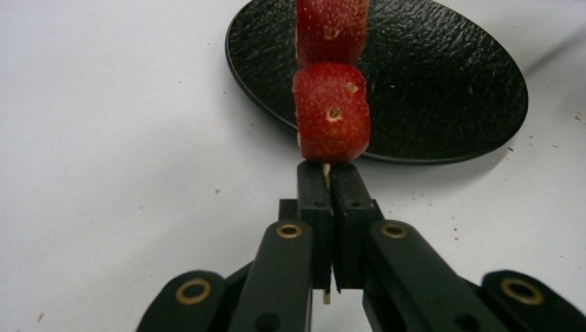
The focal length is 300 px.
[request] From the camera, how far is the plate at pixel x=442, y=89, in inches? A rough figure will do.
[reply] 8 inches
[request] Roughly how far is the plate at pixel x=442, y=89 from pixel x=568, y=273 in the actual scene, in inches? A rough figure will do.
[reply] 5 inches
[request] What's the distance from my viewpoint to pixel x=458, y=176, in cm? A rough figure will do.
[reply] 18 centimeters
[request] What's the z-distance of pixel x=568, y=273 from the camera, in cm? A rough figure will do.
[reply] 15 centimeters
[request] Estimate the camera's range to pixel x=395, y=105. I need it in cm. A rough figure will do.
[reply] 20 centimeters
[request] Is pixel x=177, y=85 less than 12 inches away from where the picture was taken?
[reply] yes
